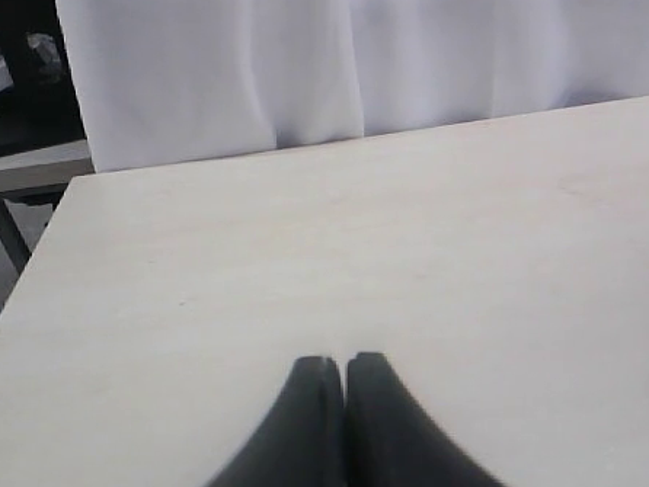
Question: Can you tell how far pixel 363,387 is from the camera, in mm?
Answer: Roughly 102 millimetres from the viewpoint.

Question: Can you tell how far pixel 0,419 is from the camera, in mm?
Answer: Roughly 414 millimetres from the viewpoint.

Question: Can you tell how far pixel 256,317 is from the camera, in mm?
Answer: Roughly 464 millimetres from the viewpoint.

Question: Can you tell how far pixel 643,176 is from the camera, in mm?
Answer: Roughly 557 millimetres from the viewpoint.

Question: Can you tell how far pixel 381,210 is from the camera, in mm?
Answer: Roughly 565 millimetres from the viewpoint.

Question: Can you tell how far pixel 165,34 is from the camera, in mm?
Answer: Roughly 627 millimetres from the viewpoint.

